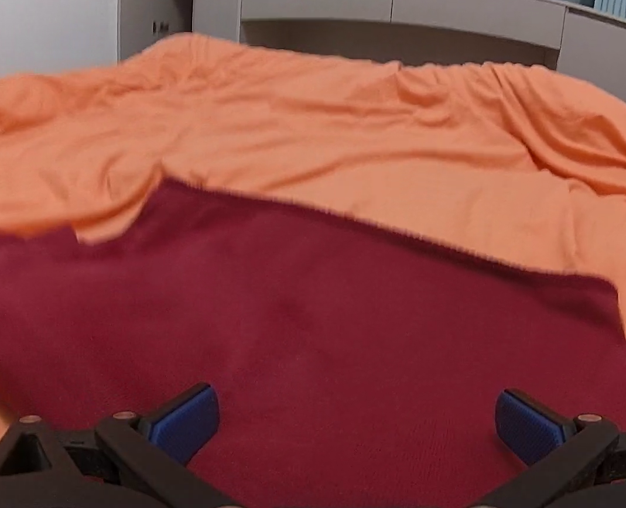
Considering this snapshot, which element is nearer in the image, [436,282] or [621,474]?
[621,474]

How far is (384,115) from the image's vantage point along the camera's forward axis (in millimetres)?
770

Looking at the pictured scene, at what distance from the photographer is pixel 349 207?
0.420 m

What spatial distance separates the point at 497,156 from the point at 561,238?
11.68 inches

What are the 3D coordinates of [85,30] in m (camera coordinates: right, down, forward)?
(-1.053, -1.027, 1.595)

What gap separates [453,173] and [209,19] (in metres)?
1.773

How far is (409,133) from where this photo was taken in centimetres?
70.1

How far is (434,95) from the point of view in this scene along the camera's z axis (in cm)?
76.1

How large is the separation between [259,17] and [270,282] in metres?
1.835

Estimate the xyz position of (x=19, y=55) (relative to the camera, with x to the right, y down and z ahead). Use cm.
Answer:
(-122.1, -83.1, 134.7)

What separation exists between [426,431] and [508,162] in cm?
57.3

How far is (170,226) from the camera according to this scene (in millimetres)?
351

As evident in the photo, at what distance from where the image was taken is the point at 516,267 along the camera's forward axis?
28.0 cm

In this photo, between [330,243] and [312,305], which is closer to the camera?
[312,305]

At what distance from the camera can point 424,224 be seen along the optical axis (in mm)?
388

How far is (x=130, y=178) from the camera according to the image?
0.462 m

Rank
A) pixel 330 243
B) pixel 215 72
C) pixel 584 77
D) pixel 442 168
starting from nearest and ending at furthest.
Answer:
pixel 330 243 < pixel 442 168 < pixel 215 72 < pixel 584 77

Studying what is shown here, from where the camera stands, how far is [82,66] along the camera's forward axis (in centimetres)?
166.2

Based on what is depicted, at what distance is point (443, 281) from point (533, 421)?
0.602ft

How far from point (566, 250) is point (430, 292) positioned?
6.89 inches

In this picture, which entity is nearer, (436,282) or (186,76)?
(436,282)

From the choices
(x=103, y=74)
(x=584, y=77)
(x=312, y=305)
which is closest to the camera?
(x=312, y=305)

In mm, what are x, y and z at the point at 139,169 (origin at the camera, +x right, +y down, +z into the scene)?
(-202, -100, 470)
